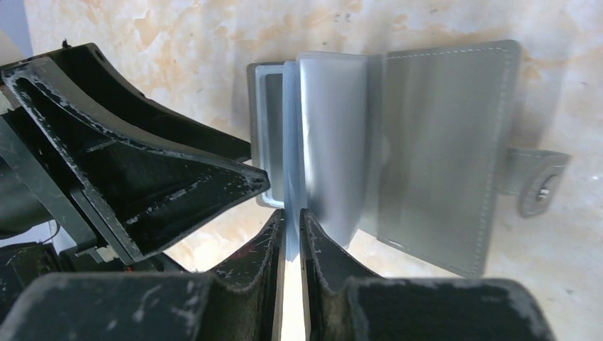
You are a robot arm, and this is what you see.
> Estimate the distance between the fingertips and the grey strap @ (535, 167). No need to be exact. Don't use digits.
eleven centimetres
